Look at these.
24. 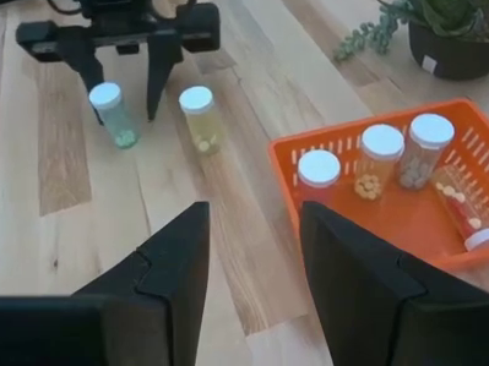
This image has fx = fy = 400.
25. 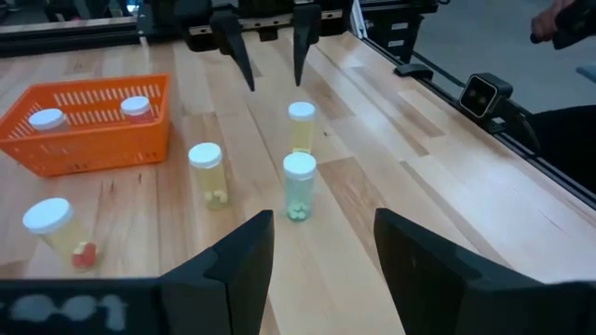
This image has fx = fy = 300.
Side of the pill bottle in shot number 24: right.
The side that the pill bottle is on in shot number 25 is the left.
